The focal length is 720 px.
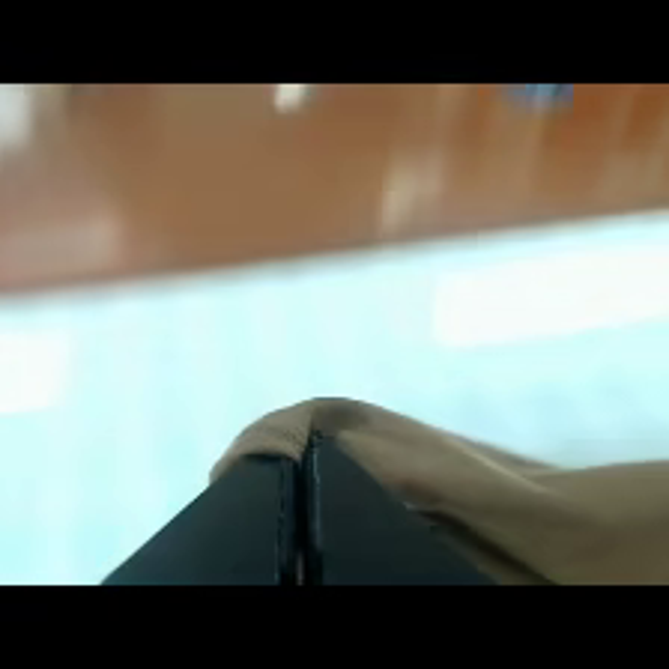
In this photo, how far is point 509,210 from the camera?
88.6 centimetres

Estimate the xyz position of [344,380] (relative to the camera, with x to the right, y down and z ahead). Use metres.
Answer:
(0.035, 0.036, 0.749)

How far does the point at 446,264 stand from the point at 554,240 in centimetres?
13.7

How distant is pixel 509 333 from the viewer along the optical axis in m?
0.782

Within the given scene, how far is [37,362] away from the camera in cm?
76.2

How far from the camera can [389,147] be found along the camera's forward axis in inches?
37.80

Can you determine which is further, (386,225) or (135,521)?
(386,225)

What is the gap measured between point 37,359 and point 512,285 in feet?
1.739

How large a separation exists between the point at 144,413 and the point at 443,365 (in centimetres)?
31.3

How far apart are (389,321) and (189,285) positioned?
0.232 meters

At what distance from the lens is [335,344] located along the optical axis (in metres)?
0.775

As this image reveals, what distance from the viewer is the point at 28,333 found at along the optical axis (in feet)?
2.577

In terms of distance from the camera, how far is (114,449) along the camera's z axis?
701 millimetres

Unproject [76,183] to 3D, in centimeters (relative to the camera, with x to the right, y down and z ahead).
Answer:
(-29.7, -20.5, 90.6)

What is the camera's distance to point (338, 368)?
0.757m

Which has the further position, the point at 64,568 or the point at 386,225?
the point at 386,225

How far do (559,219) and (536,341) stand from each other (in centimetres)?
19.1

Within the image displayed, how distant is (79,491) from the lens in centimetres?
67.4

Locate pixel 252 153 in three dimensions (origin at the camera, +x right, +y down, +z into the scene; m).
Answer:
(-0.078, -0.255, 0.951)

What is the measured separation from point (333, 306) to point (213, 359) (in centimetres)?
14.7

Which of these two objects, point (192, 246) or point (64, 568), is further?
point (192, 246)
